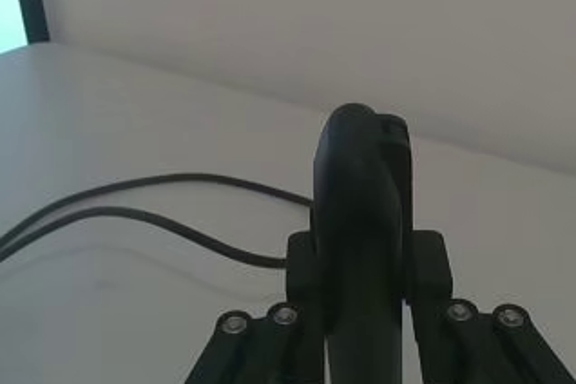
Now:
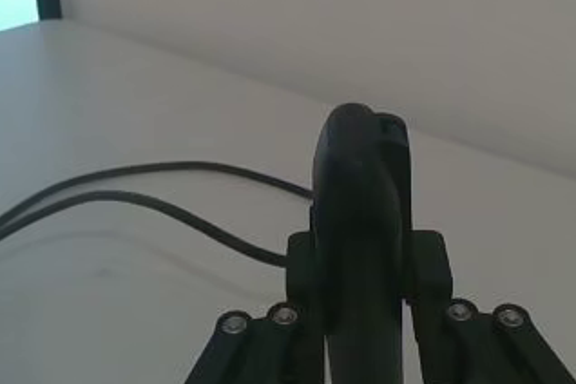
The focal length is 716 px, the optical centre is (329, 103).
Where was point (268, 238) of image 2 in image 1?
[263, 245]
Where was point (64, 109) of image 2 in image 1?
[58, 130]
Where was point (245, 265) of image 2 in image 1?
[239, 271]
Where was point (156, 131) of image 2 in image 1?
[148, 146]
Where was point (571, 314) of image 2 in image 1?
[548, 297]
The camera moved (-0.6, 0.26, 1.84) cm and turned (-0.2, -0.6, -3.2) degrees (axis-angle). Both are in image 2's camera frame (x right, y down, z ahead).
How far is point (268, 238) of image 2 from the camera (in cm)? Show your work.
Same point in image 1: (263, 245)
Lens distortion: small
With the camera's turn undone = (263, 245) rotated by (0.2, 0.6, 3.2) degrees = (263, 239)
Shift in x = 263 - 268 = -5 px, too small to triangulate
Depth ≈ 35.6 cm
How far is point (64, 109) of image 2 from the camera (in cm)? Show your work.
Same point in image 1: (58, 130)
Lens distortion: small
With the camera's turn undone = (58, 130) rotated by (0.2, 0.6, 3.2) degrees = (66, 112)
Shift in y = 112 - 109 = 3 px, too small to triangulate
Depth ≈ 49.7 cm
